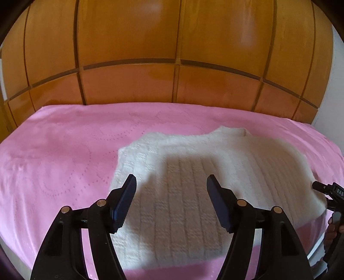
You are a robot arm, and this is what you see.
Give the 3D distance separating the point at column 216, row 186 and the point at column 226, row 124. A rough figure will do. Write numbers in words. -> Three hundred seventeen millimetres.
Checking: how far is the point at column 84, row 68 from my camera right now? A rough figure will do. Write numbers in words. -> Three hundred thirty-five millimetres.
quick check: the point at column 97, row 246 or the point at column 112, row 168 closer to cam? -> The point at column 97, row 246.
